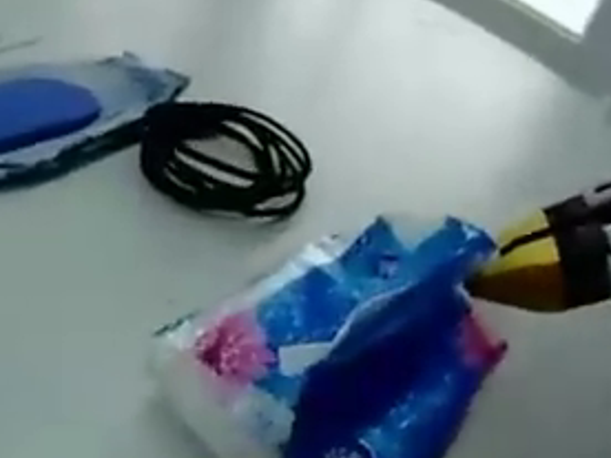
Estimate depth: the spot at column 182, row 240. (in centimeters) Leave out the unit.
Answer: 23.5
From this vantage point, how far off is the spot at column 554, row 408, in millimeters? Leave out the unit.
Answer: 219
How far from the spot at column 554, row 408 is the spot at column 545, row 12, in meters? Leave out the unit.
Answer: 2.321
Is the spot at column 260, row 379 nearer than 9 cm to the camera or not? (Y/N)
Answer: N
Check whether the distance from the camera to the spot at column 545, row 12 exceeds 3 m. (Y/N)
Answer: N
